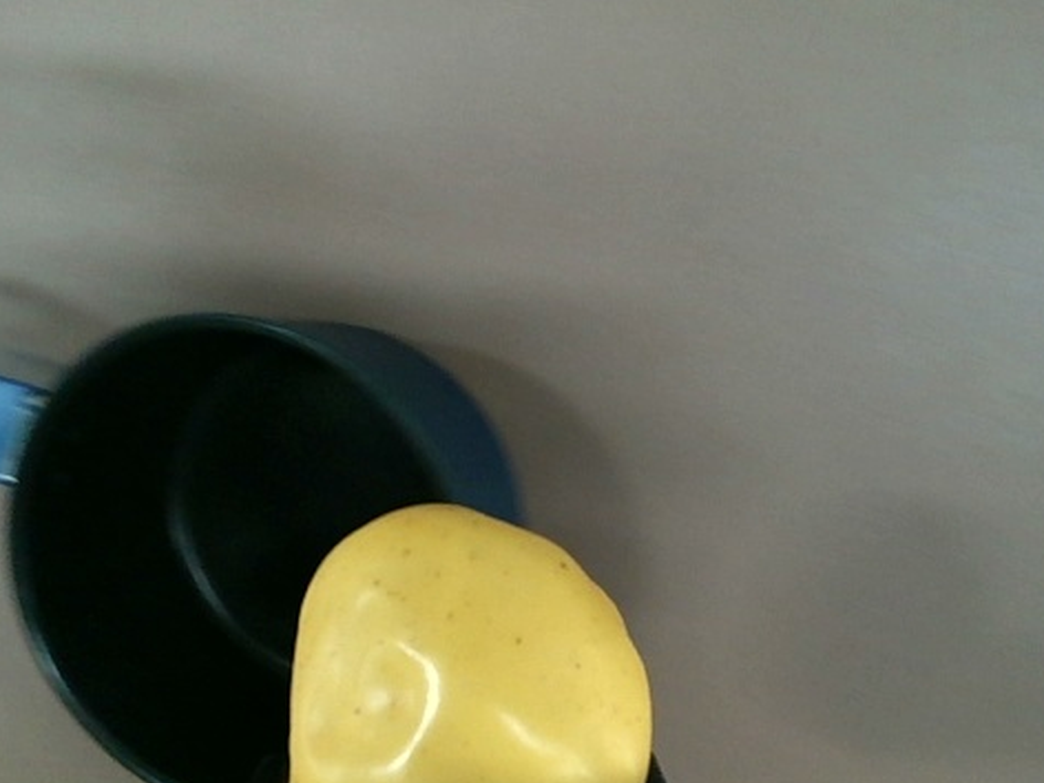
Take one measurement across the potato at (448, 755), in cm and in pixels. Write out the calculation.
True size ≈ 5.6 cm
Edge pixels: (290, 755), (649, 755)
Size in pixels = 649 - 290 = 359 px
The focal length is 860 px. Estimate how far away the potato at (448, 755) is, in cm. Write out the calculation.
Distance = focal length · true size / size in pixels = 860 · 5.6 / 359 = 13.4 cm
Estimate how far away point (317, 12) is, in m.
0.302
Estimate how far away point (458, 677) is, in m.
0.126
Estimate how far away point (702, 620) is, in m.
0.318
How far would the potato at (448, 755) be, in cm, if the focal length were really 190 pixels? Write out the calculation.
Distance = focal length · true size / size in pixels = 190 · 5.6 / 359 = 3.0 cm
